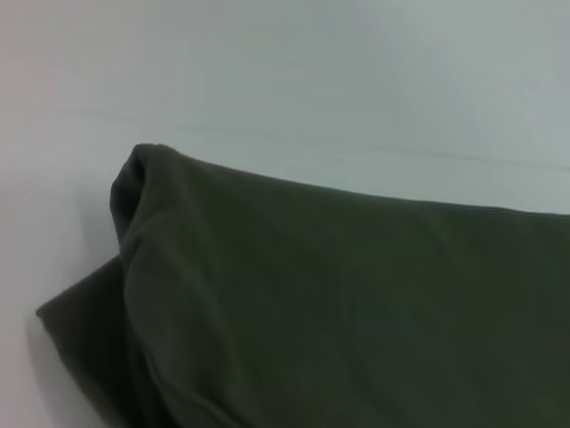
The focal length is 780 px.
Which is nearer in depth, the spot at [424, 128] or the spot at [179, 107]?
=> the spot at [179, 107]
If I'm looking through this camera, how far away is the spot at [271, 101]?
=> 440 millimeters
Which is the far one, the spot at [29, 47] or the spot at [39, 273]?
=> the spot at [29, 47]
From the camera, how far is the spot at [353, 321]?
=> 315 millimeters
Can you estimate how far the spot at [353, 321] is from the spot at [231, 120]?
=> 142 millimeters
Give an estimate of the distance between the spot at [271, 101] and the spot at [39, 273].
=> 200 millimeters
